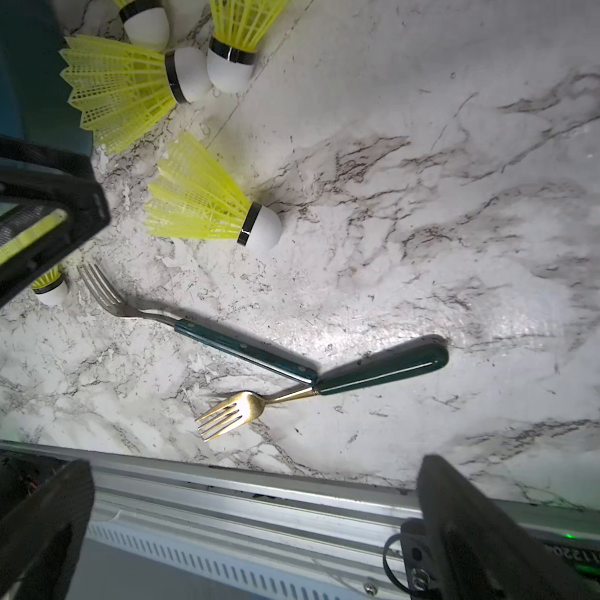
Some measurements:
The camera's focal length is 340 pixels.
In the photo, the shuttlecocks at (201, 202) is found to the left of the gripper.
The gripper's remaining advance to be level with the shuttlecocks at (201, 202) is 13.3 cm.
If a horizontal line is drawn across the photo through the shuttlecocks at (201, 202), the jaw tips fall below it.
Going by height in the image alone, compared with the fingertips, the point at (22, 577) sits lower.
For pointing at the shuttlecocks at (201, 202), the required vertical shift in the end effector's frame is up.
